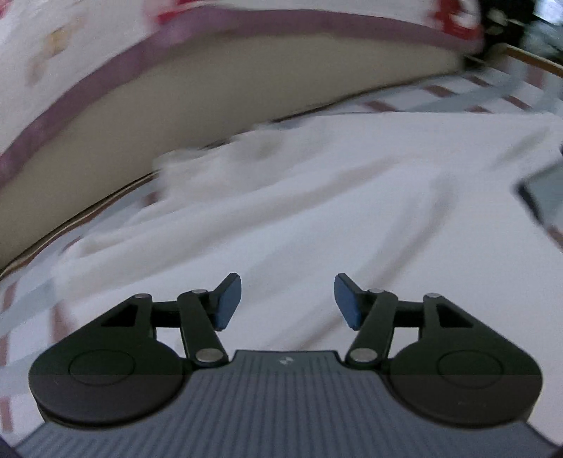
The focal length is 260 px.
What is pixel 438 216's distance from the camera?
0.892 feet

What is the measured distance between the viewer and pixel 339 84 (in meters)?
0.468

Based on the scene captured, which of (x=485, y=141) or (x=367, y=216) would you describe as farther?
(x=485, y=141)

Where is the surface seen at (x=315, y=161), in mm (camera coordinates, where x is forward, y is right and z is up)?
(370, 43, 86)

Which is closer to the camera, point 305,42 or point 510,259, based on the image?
point 510,259

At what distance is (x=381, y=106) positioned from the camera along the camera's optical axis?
1.545 feet

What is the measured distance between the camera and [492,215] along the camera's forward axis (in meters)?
0.257

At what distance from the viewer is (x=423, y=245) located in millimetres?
254

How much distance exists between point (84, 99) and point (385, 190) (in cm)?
48.0

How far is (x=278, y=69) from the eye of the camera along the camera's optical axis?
1.331 ft

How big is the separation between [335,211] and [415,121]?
0.276 m

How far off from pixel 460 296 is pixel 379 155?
22.7 cm

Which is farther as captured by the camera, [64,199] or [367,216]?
[64,199]

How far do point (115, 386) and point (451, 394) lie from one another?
7.7cm

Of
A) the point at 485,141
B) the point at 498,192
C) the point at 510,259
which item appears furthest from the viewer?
the point at 485,141

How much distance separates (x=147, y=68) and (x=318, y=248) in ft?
1.218

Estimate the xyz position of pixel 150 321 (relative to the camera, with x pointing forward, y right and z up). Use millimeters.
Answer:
(76, -45, -33)

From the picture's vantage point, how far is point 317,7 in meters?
0.339

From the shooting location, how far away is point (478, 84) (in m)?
0.524

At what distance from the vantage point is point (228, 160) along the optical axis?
33.1cm

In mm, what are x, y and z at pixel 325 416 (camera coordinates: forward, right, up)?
(41, 8, -39)

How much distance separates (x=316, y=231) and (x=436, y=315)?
0.654ft

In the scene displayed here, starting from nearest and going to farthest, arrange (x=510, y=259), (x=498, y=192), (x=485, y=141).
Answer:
(x=510, y=259) → (x=498, y=192) → (x=485, y=141)
